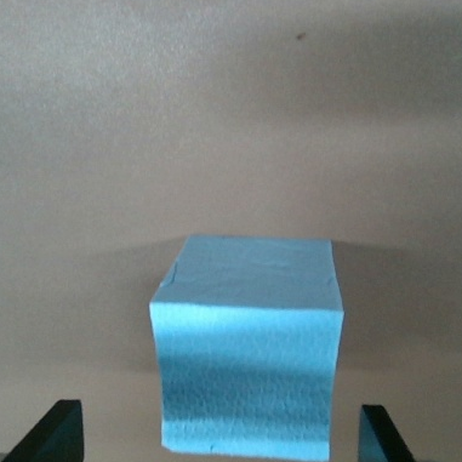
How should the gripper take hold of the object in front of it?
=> Grip opposite sides, squeeze gently
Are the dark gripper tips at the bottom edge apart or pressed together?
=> The gripper tips are apart.
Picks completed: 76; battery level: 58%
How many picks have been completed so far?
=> 76 picks have been completed.
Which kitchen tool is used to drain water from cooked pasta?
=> A colander
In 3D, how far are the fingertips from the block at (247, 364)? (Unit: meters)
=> ~0.038 m
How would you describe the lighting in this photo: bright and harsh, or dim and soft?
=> Dim and soft
